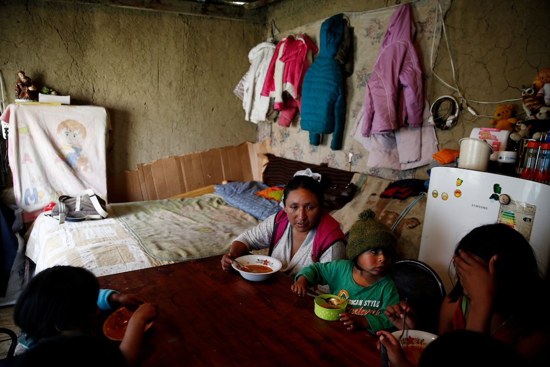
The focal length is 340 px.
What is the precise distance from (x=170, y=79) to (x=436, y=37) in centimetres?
285

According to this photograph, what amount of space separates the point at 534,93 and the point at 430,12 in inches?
43.0

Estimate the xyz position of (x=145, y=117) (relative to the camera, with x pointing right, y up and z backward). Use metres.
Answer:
(-1.50, 0.76, -3.96)

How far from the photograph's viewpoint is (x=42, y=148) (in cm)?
328

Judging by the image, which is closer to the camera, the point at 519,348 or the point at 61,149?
the point at 519,348

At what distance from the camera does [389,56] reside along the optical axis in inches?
108

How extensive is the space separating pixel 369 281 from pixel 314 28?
3184 mm

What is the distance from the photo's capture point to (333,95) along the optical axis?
3.31 m

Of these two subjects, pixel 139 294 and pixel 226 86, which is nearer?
pixel 139 294

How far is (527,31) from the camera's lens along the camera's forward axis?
7.02ft

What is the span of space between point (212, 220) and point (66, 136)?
1657 millimetres

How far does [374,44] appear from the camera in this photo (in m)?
3.14

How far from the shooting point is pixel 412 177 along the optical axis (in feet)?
9.47

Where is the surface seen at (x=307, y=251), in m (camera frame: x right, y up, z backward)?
(0.16, -0.32, -1.63)

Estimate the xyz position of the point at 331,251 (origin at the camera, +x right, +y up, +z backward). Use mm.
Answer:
(255, -309, -1553)

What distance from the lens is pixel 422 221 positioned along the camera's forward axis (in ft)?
8.11

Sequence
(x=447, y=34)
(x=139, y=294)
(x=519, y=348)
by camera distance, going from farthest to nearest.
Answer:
(x=447, y=34) > (x=139, y=294) > (x=519, y=348)

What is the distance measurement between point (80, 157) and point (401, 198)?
10.1ft

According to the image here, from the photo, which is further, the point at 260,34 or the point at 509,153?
the point at 260,34

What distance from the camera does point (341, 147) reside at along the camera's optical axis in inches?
139

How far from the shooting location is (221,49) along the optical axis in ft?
14.0

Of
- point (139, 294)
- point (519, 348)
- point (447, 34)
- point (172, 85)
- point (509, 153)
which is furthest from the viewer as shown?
point (172, 85)

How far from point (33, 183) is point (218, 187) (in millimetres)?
1854
